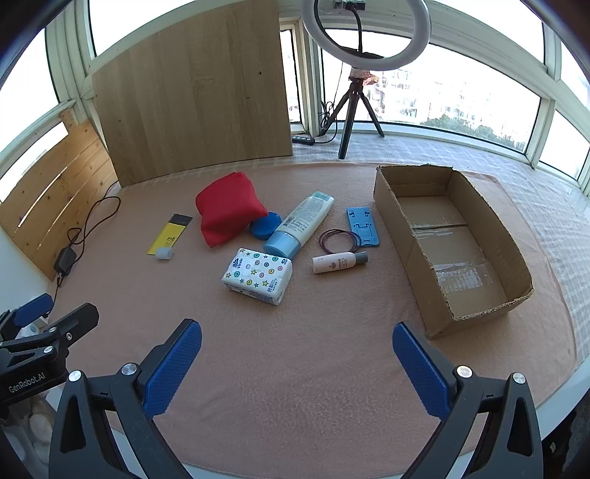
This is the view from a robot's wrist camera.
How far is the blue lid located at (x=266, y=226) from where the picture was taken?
33.6 cm
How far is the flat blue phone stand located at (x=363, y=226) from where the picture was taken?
32.7 cm
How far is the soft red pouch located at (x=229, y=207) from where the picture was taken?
32.3 cm
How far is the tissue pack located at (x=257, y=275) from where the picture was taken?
26.6 cm
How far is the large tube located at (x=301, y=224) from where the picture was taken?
31.1 cm
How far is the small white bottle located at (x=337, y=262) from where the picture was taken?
28.0 cm
